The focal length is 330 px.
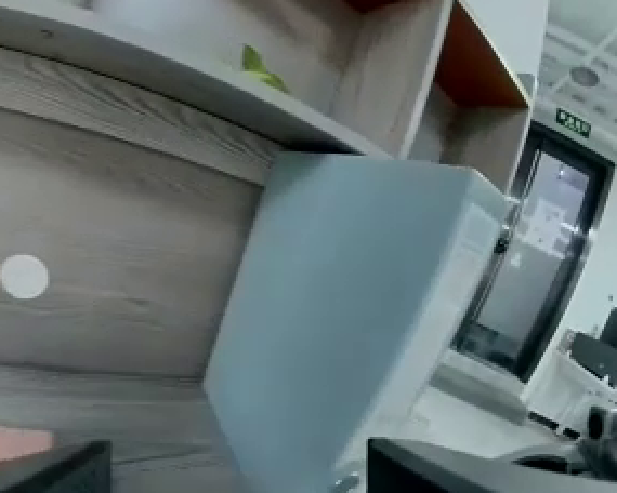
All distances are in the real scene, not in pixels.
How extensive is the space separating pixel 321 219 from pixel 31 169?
28.0 centimetres

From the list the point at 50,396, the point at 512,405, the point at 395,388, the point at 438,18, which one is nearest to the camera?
the point at 395,388

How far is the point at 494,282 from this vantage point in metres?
3.173

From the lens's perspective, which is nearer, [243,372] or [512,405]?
[243,372]

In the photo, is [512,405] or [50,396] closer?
[50,396]

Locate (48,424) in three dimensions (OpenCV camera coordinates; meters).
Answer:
(-0.244, 0.170, 0.221)

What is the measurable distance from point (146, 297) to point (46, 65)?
0.263 m

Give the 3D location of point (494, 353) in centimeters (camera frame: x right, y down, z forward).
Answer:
(194.7, 103.5, 315.1)

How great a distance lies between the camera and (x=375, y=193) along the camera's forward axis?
245mm

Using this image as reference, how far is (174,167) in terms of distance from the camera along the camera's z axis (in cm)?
32.6

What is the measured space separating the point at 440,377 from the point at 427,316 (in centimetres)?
329.6

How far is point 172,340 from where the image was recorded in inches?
14.92

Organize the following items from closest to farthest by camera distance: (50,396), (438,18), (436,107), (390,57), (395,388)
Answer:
(395,388) < (50,396) < (438,18) < (390,57) < (436,107)

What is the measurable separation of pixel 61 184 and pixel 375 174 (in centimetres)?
28.8

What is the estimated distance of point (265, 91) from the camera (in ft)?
0.748

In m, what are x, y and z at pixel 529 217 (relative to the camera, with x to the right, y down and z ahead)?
(2.190, -0.328, 3.097)

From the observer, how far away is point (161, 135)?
0.298 meters

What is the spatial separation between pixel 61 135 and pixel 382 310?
0.320 m

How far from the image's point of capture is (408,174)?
0.736ft

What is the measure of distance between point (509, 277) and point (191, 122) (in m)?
3.556

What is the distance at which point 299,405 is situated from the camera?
0.830ft

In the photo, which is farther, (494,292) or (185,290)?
(494,292)

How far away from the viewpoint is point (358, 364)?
22.0cm
